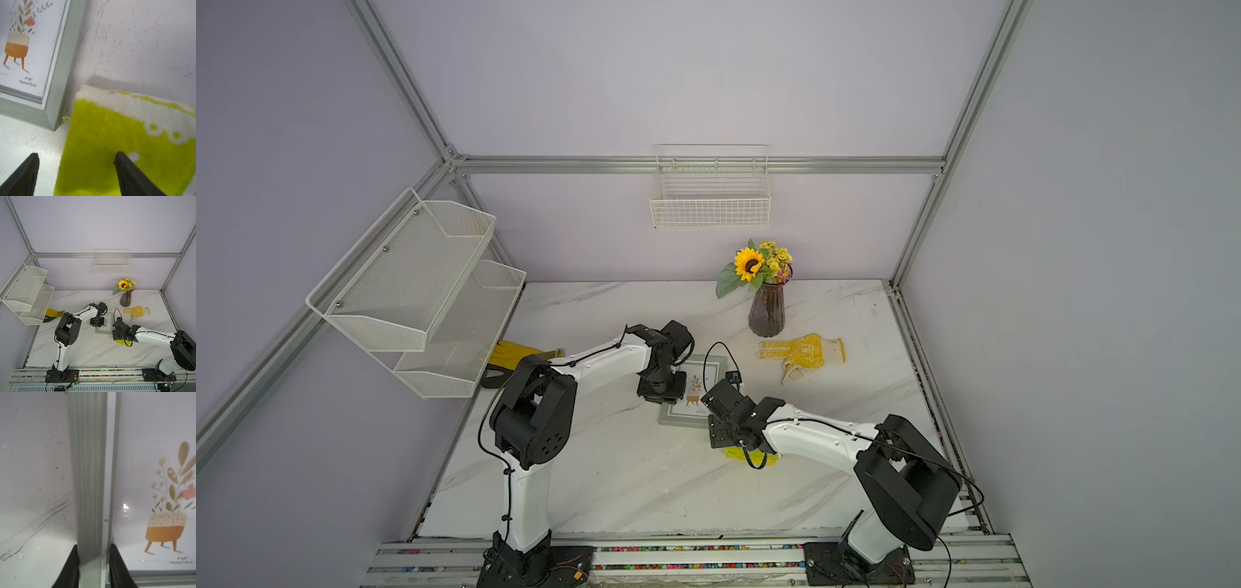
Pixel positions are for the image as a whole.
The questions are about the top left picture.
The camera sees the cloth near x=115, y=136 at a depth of 104 millimeters.
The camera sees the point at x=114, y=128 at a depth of 105 millimeters.
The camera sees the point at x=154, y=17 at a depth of 143 millimeters.
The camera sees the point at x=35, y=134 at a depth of 126 millimeters.
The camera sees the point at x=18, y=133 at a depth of 124 millimeters.
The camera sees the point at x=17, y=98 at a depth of 113 millimeters.
